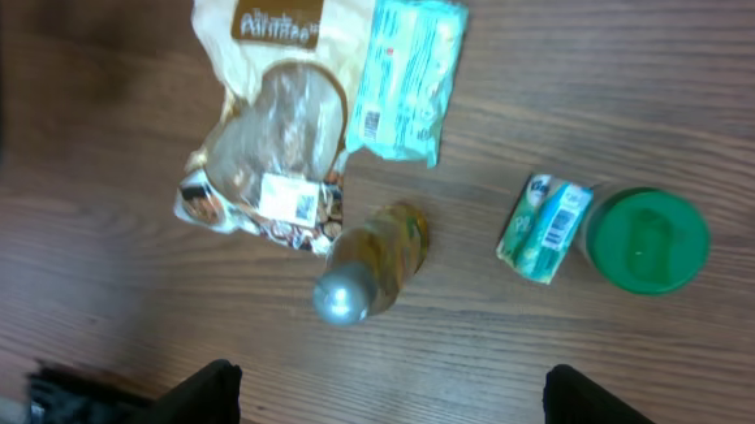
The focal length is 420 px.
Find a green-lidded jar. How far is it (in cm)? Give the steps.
Pixel: (645, 232)
Opposite edges: (627, 289), (663, 190)
Size in pixels = sqrt((663 - 627)**2 + (289 - 190)**2) = 105 px
Physical size ~ 6.4 cm
Distance from the camera = focal length * physical size / size in pixels = 420 * 6.4 / 105 = 25.6 cm
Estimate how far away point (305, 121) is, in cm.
34.3
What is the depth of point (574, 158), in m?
0.33
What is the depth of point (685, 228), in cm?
24.9
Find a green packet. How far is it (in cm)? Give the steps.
Pixel: (555, 200)
Opposite edges: (520, 273), (563, 181)
Size in pixels = sqrt((563 - 520)**2 + (273 - 181)**2) = 102 px
Physical size ~ 7.1 cm
Distance from the camera = focal length * physical size / size in pixels = 420 * 7.1 / 102 = 29.2 cm
